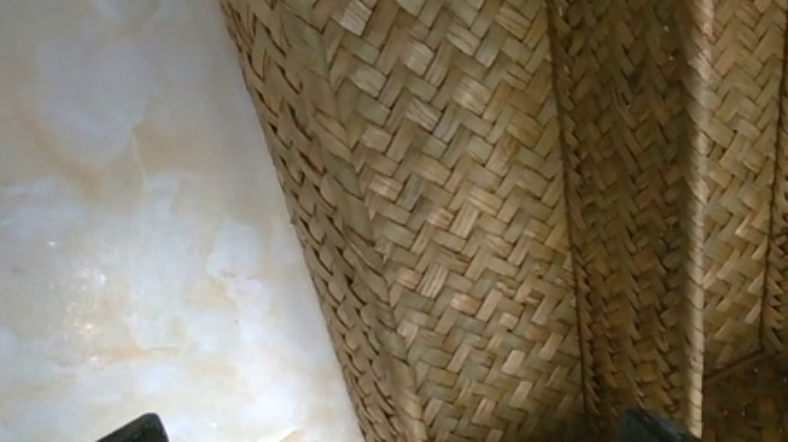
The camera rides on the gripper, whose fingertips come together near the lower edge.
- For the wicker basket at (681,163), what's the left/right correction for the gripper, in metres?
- right by 0.067 m
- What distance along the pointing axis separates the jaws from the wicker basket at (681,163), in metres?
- 0.063 m
